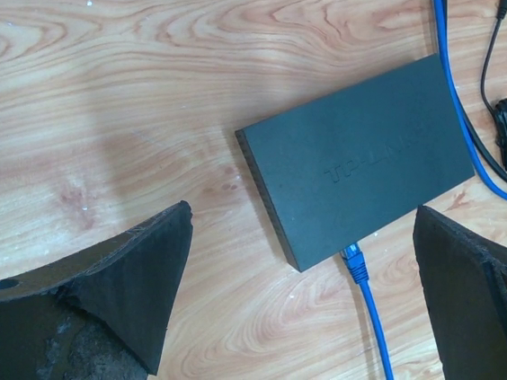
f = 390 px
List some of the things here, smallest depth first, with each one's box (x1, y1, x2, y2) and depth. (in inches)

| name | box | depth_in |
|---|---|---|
| black power adapter | [236, 56, 474, 271] | 10.0 |
| blue ethernet cable | [341, 243, 394, 380] | 10.8 |

